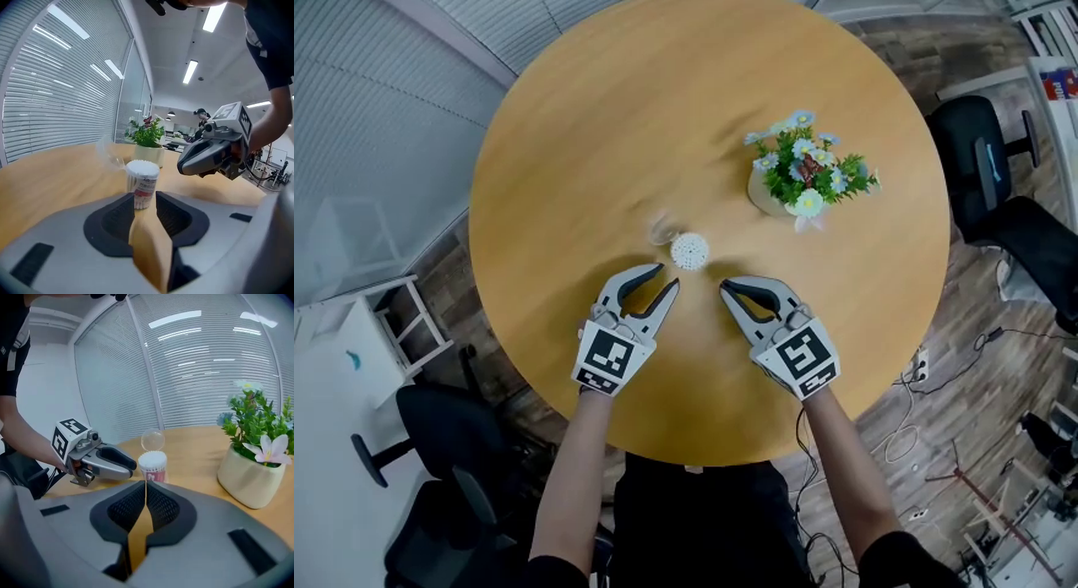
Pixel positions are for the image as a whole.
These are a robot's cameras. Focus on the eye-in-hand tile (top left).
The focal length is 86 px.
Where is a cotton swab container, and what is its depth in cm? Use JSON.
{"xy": [142, 183], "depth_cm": 12.3}
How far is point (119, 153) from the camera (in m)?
0.432
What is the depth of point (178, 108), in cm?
378.8
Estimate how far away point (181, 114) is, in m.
4.675
